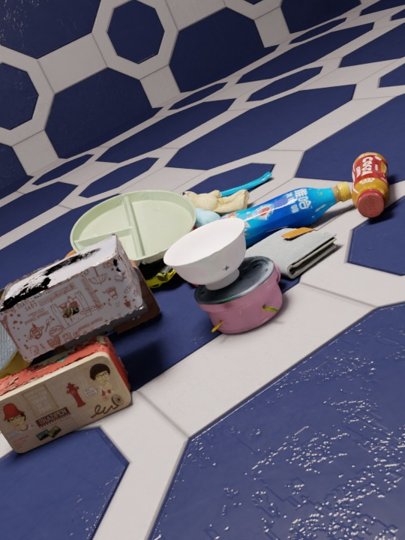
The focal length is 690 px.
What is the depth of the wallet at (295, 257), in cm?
104.5
